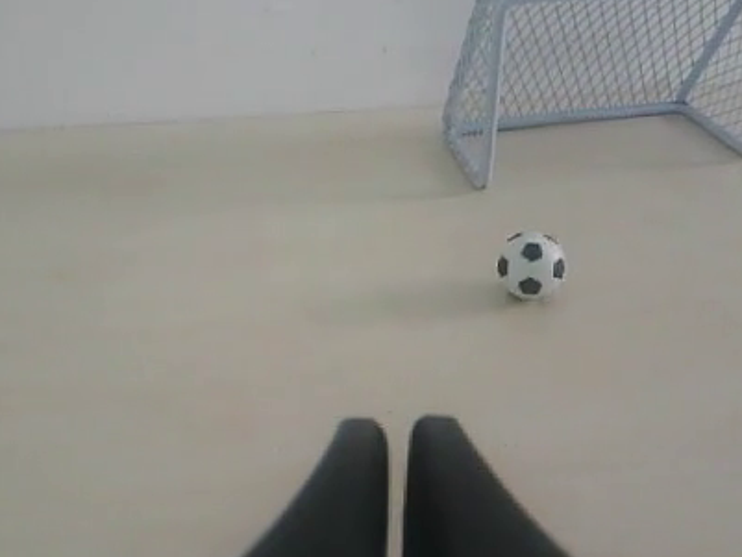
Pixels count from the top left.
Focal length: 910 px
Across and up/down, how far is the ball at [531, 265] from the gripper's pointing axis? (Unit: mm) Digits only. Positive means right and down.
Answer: (+67, +86)
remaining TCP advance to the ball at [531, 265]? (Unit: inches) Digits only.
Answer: 13.7
